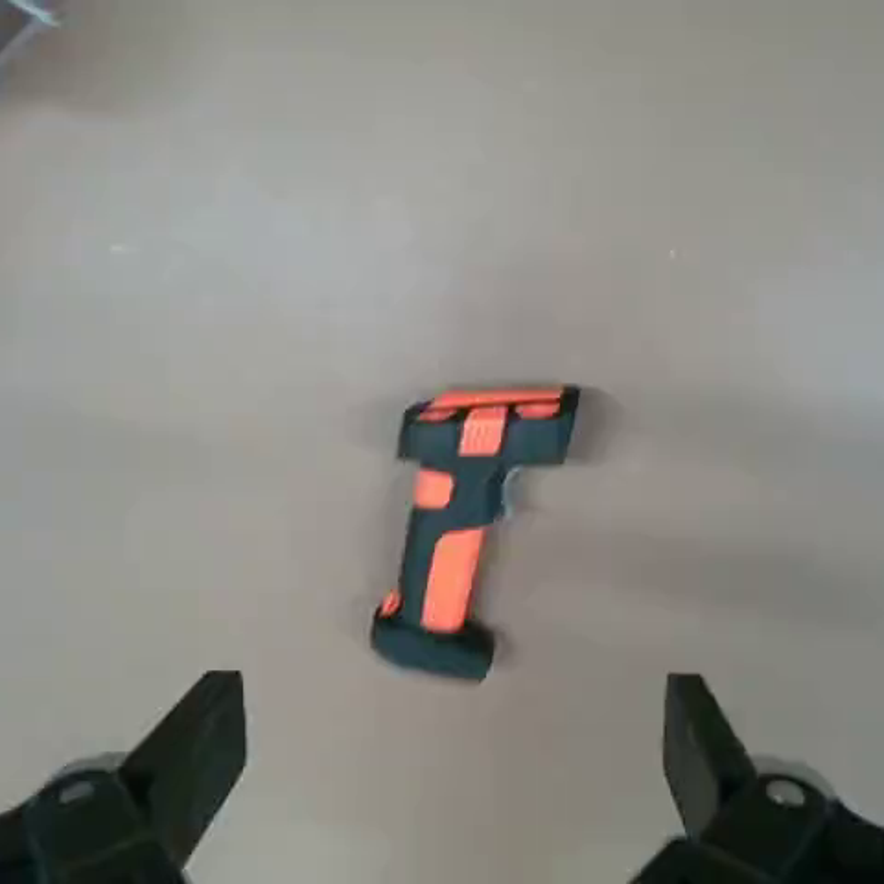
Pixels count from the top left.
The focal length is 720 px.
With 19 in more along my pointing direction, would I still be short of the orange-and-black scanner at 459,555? No
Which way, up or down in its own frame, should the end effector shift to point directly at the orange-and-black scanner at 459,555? Down
